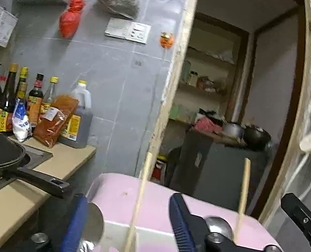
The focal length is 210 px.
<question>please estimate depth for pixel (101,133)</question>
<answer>0.818 meters</answer>
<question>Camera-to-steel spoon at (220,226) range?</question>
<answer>0.177 meters</answer>
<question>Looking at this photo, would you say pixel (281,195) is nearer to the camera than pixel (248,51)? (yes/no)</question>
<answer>Yes</answer>
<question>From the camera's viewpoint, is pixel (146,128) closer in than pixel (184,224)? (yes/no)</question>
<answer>No</answer>
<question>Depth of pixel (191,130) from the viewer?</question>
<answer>1.652 meters</answer>
